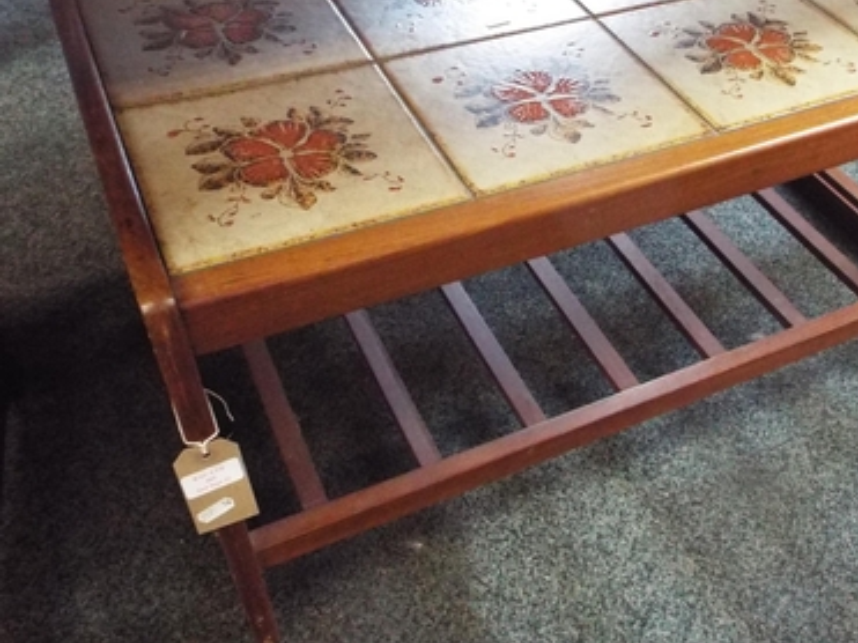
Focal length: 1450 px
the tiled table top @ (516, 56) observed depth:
125.4 cm
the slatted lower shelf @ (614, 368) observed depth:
143.9 cm
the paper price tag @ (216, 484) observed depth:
111.6 cm
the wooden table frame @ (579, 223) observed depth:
113.7 cm
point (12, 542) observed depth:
137.0 cm
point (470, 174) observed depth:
113.5 cm
